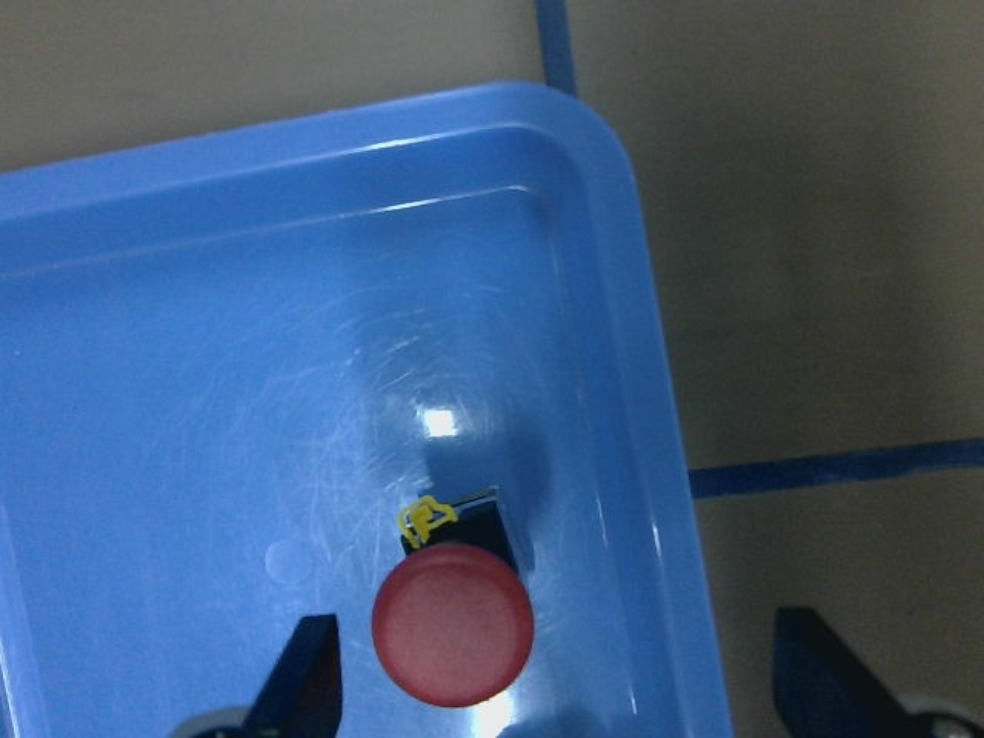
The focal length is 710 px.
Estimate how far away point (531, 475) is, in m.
0.24
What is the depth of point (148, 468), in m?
0.24
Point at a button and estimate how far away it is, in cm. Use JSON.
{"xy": [452, 614], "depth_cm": 16.3}
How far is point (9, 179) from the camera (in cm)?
21.0
